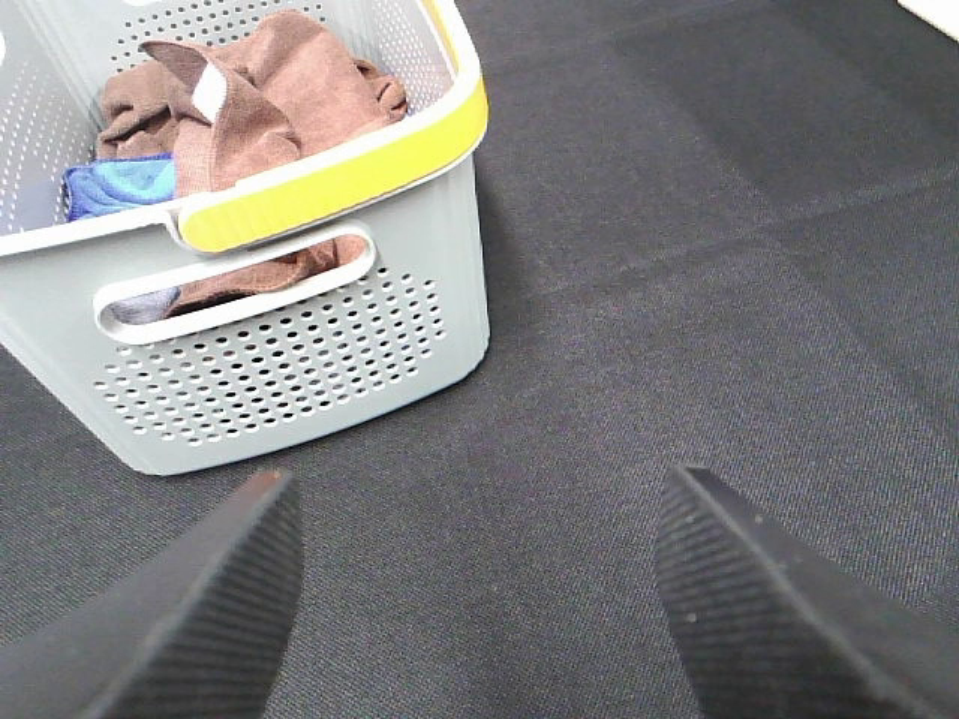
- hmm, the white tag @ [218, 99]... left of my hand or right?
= left
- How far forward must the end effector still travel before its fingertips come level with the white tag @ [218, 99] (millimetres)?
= 403
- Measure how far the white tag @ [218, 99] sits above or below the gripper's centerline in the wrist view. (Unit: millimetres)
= up 39
